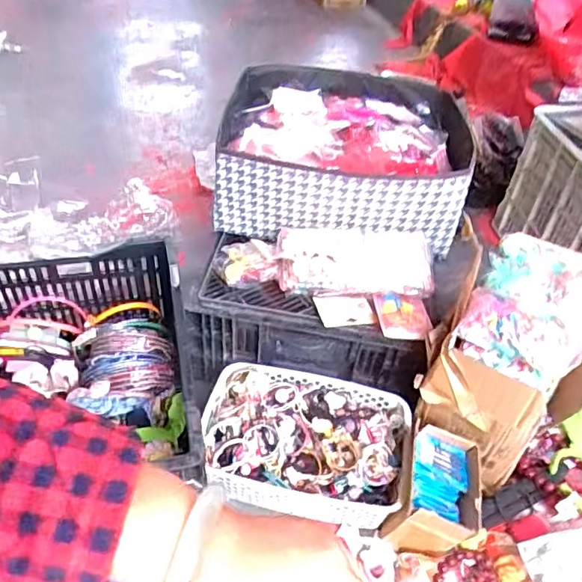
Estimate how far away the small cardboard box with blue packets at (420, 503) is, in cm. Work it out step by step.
Opposite edges: (429, 425), (429, 555)
Physical span ≈ 17.9 cm
Span in the image = 555 − 425 = 130 px
Focal length ≈ 530 px
Distance from the camera = focal length × physical span / span in the image = 530 × 17.9 / 130 = 73.0 cm
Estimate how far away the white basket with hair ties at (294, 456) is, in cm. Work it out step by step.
Opposite edges: (201, 421), (409, 462)
Physical span ≈ 31.4 cm
Span in the image = √((409 − 201)² + (462 − 421)²) = 212 px
Distance from the camera = focal length × physical span / span in the image = 530 × 31.4 / 212 = 78.5 cm
